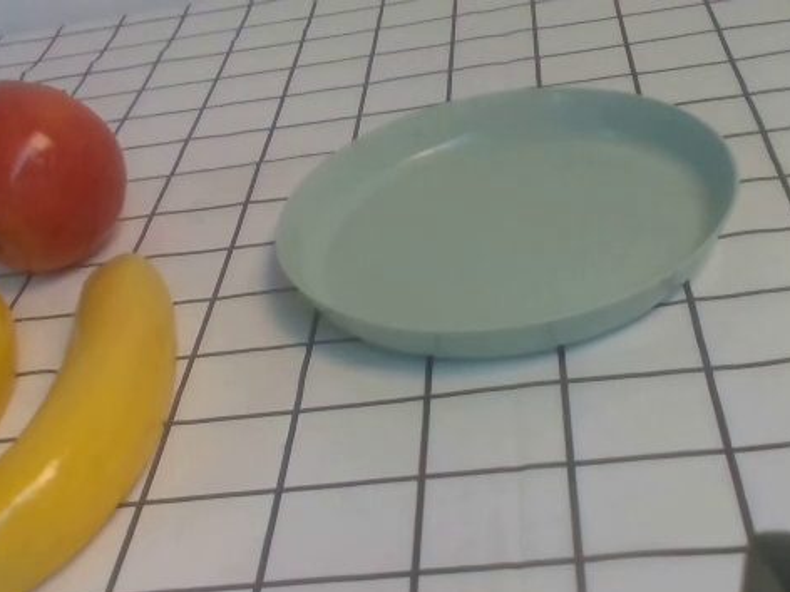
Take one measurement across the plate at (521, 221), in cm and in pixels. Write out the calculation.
Physical span ~ 20.6 cm
Opposite edges: (284, 267), (738, 179)
Apparent span = sqrt((738 - 284)**2 + (267 - 179)**2) = 462 px
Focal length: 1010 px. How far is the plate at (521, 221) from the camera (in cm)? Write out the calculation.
Distance from the camera = focal length * physical span / apparent span = 1010 * 20.6 / 462 = 45.0 cm
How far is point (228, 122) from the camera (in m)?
0.654
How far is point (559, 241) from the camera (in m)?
0.465
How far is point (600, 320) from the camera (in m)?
0.398
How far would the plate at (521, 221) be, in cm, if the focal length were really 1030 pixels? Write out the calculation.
Distance from the camera = focal length * physical span / apparent span = 1030 * 20.6 / 462 = 45.9 cm
